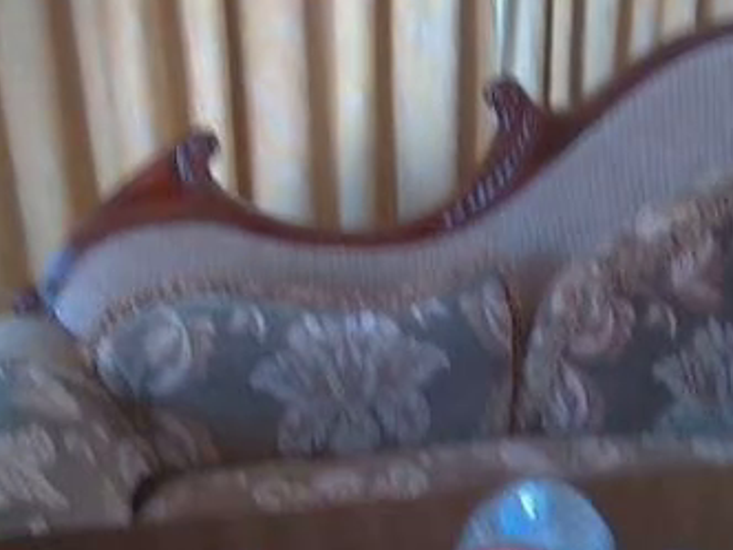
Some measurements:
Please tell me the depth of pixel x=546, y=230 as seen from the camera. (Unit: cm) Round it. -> 164 centimeters
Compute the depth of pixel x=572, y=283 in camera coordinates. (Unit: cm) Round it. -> 147 centimeters
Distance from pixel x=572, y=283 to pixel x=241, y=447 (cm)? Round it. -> 61 centimeters
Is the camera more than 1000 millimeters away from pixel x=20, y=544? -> No
